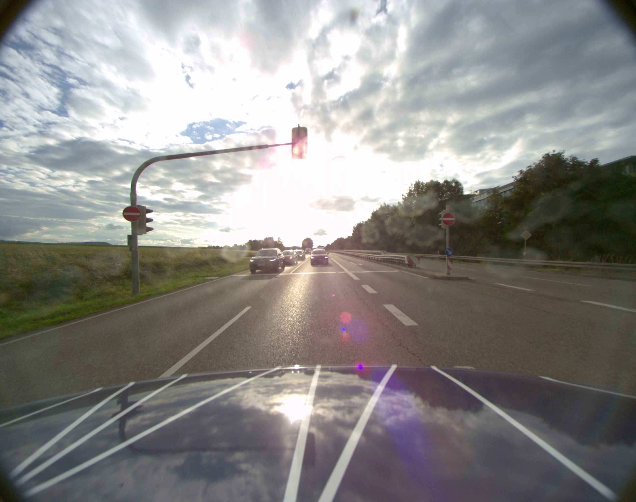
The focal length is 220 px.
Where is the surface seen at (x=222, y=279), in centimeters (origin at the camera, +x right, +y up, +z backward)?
(-563, -151, -1305)

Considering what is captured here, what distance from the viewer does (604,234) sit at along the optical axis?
14854 mm

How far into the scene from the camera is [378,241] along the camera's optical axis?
66651 mm

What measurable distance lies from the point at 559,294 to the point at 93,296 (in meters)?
16.7

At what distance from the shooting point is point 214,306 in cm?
678

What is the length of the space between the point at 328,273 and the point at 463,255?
21.9 meters

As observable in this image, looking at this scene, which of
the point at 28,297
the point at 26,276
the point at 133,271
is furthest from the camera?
the point at 133,271

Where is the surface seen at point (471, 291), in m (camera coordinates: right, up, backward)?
(5.46, -1.36, -7.99)

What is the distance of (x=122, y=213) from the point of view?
27.2ft

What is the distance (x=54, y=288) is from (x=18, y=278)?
37.3 inches

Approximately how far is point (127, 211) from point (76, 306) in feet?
12.5

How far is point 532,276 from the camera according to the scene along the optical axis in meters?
13.3

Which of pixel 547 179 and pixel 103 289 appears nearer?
pixel 103 289

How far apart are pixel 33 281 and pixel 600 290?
2129 centimetres

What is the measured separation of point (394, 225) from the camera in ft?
138

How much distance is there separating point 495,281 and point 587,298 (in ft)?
12.1

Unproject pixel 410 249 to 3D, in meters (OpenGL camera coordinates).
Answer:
(18.73, 0.81, -46.07)

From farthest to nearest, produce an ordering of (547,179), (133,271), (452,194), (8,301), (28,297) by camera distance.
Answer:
(452,194)
(547,179)
(133,271)
(28,297)
(8,301)

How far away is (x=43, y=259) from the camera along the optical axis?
13.6 meters

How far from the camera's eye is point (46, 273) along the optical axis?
29.9 feet

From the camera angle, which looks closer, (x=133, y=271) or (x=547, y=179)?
(x=133, y=271)

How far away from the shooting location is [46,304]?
787 centimetres

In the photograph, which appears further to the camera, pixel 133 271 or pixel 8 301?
pixel 133 271
